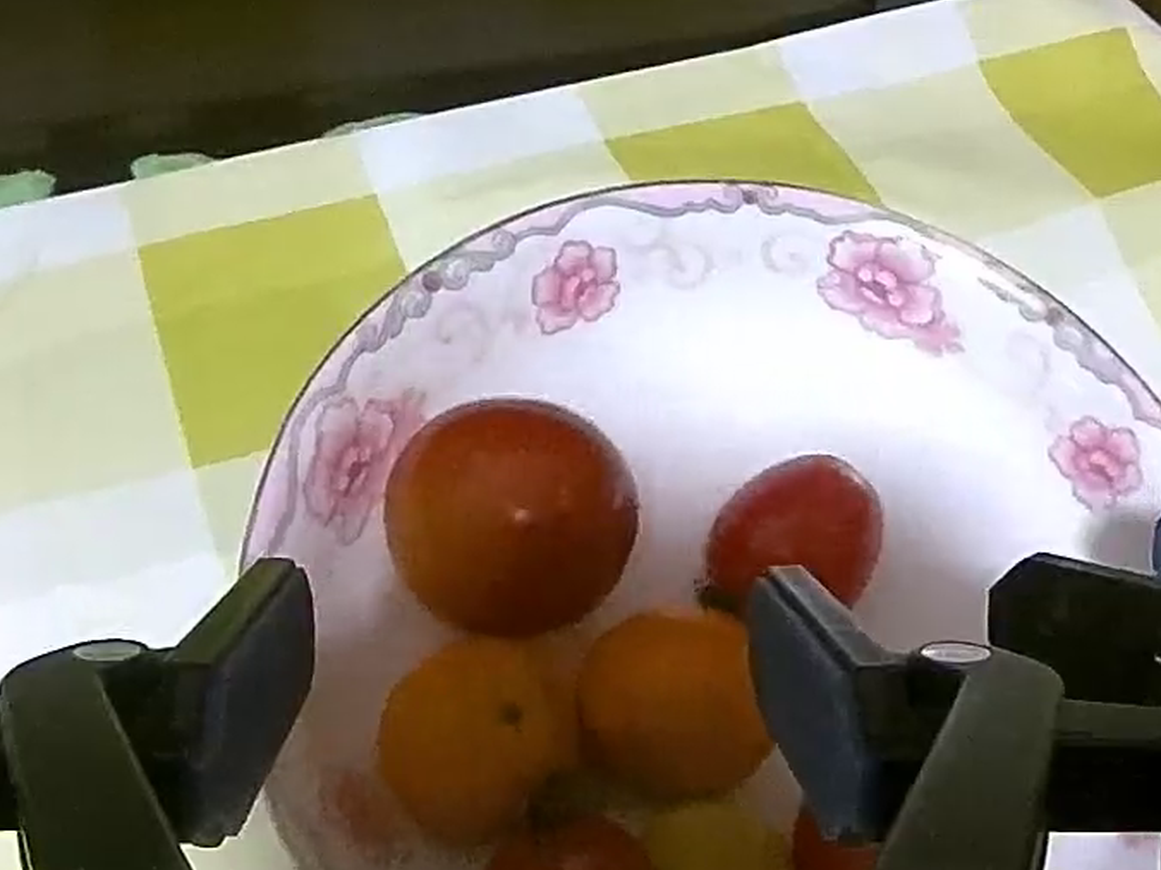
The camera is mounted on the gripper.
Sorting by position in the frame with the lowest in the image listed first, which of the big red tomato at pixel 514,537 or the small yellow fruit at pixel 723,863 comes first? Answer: the small yellow fruit
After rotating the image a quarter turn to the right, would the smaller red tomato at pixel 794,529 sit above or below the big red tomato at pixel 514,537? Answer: below
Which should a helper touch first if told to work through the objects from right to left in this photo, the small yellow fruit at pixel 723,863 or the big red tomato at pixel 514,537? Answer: the small yellow fruit
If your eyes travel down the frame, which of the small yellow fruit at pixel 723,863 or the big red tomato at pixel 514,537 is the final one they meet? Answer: the small yellow fruit
